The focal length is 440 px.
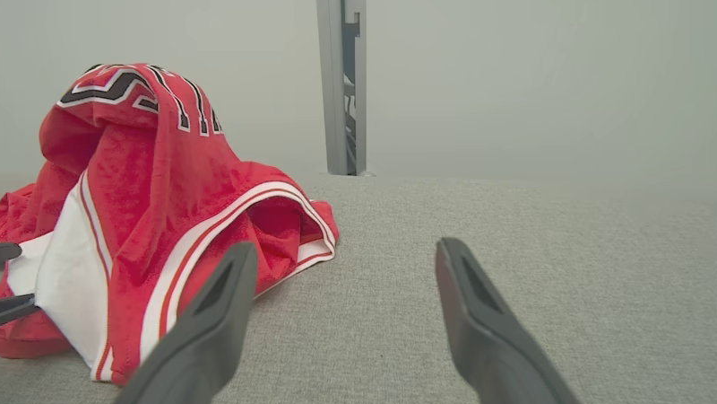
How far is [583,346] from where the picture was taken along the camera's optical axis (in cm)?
25.1

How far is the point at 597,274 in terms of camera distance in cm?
31.0

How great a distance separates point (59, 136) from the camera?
24.1 centimetres

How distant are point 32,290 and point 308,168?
1.874 feet

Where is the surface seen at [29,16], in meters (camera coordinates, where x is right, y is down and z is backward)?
(-0.549, -0.308, -0.685)

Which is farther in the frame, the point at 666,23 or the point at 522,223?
the point at 666,23

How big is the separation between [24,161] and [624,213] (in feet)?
3.241

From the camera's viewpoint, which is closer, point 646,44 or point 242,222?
point 242,222

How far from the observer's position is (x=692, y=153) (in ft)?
2.299

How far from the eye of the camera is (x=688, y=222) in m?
0.382

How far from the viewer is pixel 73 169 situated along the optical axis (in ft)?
0.840

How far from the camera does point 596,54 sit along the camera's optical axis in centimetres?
64.6

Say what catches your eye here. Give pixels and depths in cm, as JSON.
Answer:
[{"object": "garment", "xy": [144, 215], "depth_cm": 23.5}]

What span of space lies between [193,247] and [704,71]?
0.745 meters

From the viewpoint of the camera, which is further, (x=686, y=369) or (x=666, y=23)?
(x=666, y=23)

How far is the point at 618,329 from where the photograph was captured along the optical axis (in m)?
0.262

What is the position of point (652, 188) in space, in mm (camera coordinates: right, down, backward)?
(288, -13, -441)

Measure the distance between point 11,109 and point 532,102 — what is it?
36.22 inches
